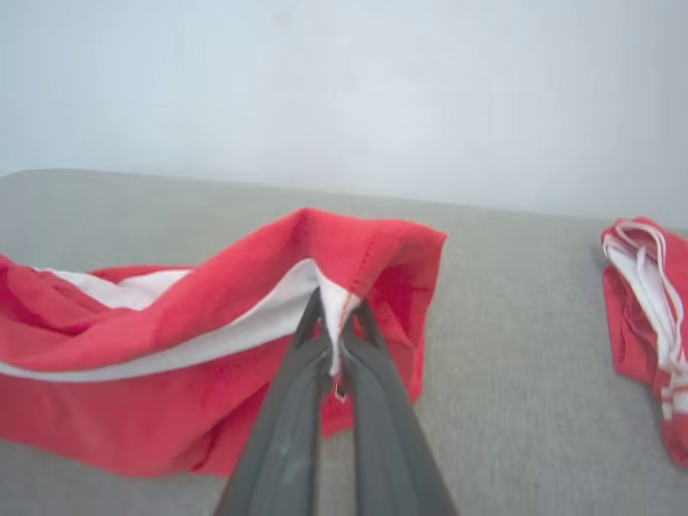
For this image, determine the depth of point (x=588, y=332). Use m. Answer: Around 0.235 meters.
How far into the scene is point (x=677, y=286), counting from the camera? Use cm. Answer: 22.8 centimeters, roughly.
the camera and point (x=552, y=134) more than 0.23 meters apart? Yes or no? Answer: Yes.
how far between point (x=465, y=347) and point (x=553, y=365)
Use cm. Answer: 5.5 centimeters
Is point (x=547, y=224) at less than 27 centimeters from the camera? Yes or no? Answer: No.
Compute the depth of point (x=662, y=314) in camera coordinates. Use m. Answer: That's 0.213 meters.
